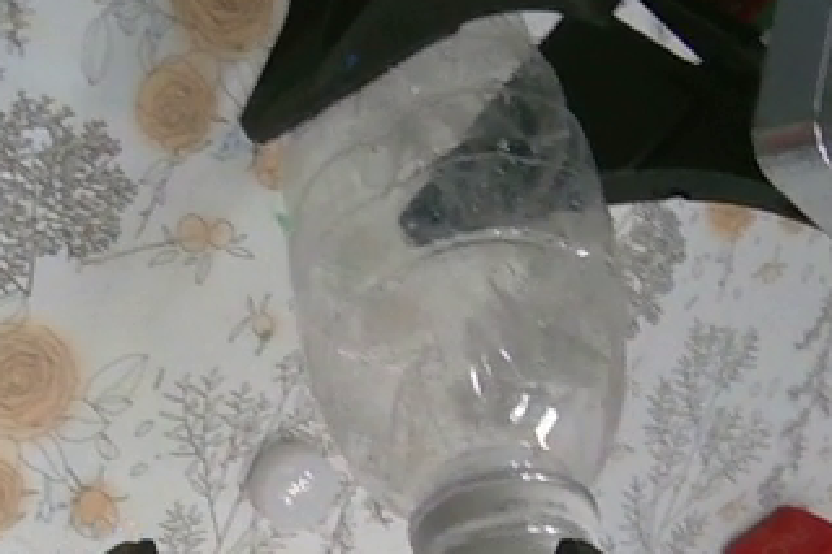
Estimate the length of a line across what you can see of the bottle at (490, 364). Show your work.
True size ≈ 5.9 cm
Edge pixels: (317, 402), (625, 336)
Size in pixels = √((625 − 317)² + (402 − 336)²) = 315 px
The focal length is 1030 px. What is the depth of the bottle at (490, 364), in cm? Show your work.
Depth = focal length × true size / size in pixels = 1030 × 5.9 / 315 = 19.3 cm
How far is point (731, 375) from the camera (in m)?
0.476
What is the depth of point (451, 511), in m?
0.163
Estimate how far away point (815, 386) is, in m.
0.501
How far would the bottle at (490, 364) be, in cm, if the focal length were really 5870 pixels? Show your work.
Depth = focal length × true size / size in pixels = 5870 × 5.9 / 315 = 109.9 cm
